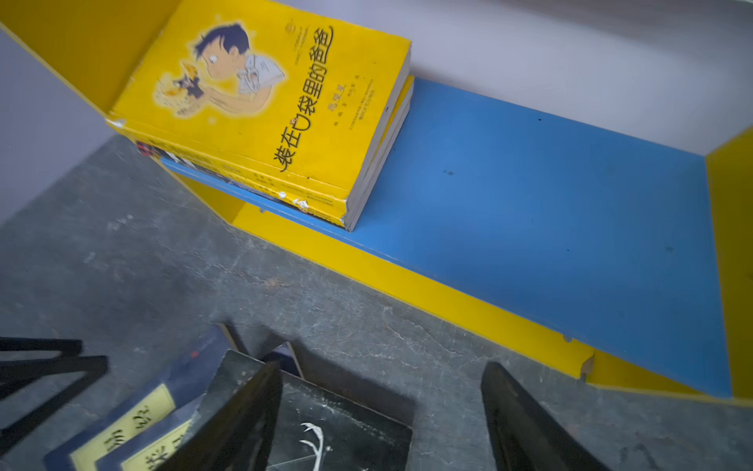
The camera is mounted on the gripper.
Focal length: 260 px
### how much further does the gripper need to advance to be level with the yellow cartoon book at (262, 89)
166 mm

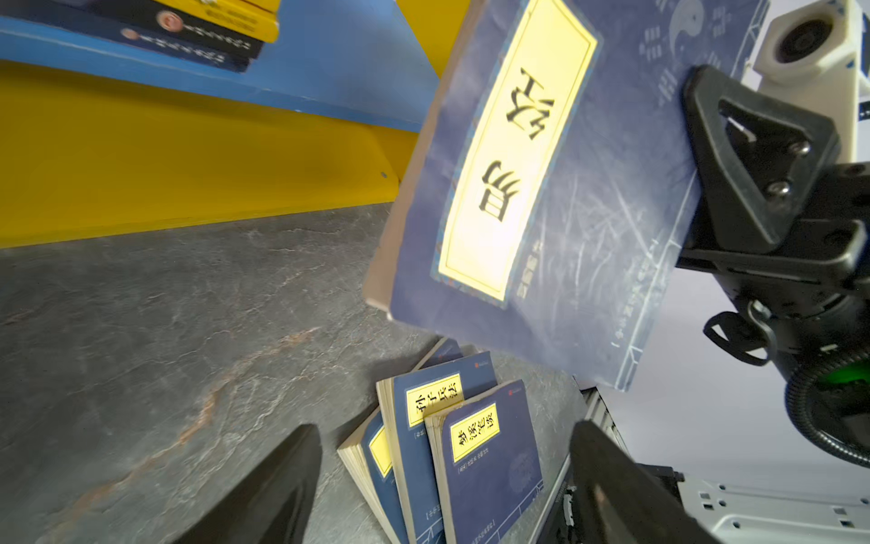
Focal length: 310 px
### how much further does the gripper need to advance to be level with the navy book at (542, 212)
46 mm

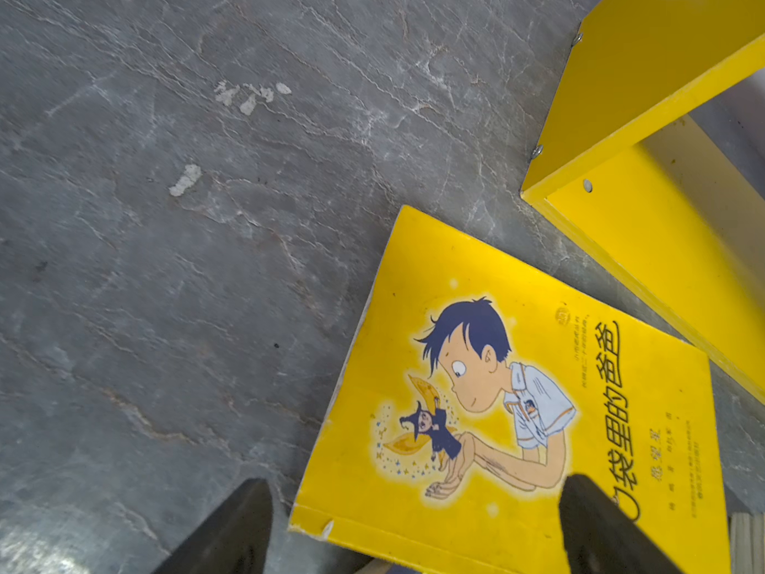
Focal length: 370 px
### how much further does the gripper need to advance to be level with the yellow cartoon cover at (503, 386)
85 mm

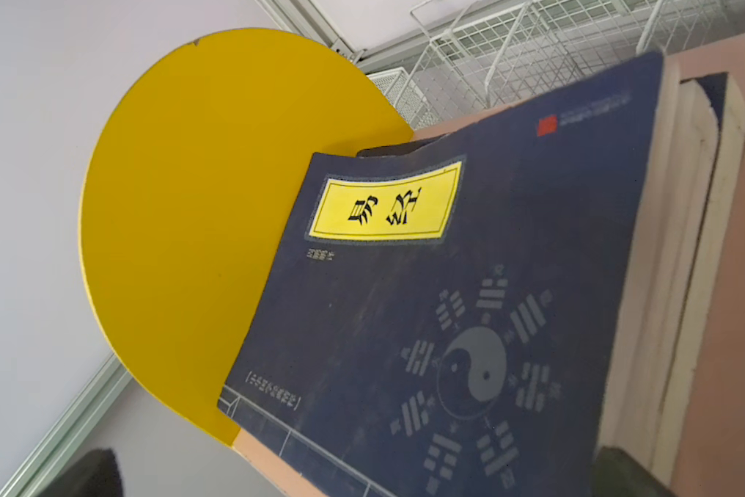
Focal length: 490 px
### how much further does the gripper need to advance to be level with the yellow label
107 mm

